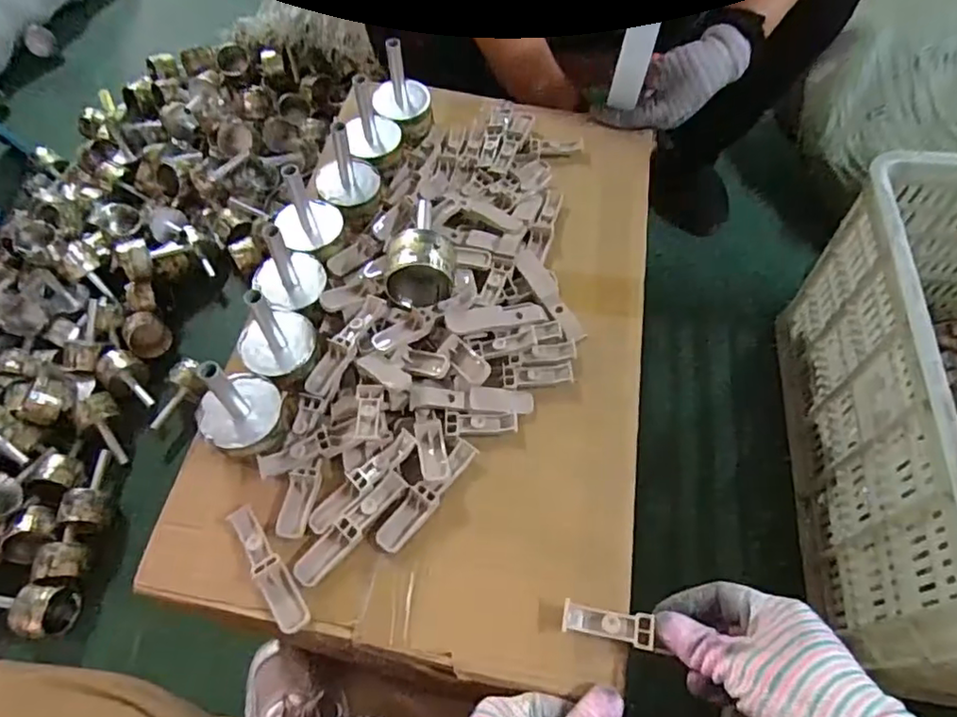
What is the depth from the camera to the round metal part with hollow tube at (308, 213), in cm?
53.0
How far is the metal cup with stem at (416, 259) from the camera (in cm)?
53.7
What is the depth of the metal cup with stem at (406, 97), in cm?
62.0
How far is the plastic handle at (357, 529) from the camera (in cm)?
43.9
